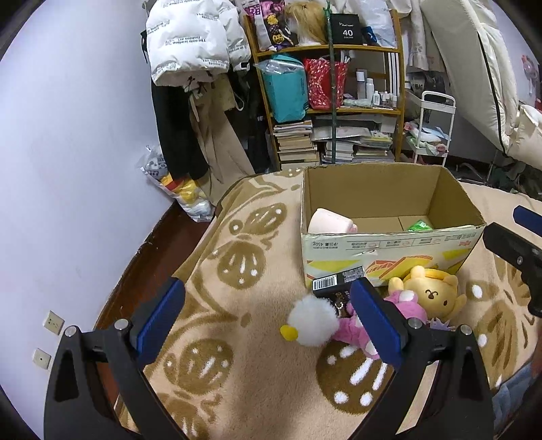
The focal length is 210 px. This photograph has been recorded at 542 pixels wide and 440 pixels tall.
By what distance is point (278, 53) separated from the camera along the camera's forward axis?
709 mm

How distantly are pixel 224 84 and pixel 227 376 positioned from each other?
1051mm

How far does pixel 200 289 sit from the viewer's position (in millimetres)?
323

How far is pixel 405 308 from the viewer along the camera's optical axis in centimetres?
15.2

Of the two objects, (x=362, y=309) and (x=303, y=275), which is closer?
(x=362, y=309)

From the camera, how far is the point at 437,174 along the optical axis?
0.257 metres

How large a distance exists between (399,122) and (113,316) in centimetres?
170.5

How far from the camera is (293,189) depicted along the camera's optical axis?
465 mm

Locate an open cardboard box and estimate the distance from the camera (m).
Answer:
[390, 244], 0.186 m

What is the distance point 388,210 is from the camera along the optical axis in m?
0.324

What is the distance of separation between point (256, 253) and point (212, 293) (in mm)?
101

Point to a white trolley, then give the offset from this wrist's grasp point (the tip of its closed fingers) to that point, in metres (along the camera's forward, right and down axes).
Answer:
[430, 129], offset (0.586, 0.795, -0.482)

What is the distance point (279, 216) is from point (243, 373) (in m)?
0.287

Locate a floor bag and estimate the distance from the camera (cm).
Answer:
(183, 193), 99.7 cm

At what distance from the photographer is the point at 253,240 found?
380 millimetres

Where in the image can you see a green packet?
(420,226)

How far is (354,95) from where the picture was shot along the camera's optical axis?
88.7cm

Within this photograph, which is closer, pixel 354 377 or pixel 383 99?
pixel 354 377

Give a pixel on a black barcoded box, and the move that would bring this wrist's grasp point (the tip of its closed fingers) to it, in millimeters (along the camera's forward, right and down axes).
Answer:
[339, 283], offset (86, 80, 35)

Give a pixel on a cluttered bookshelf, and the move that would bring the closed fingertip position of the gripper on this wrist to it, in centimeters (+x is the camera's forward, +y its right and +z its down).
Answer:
(325, 102), offset (69.4, 26.5, -58.0)

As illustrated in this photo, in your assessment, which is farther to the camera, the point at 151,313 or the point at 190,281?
the point at 190,281

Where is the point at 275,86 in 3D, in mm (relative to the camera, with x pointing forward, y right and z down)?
(767, 32, -579)

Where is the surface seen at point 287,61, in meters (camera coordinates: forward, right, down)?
(0.713, 0.084, -0.695)
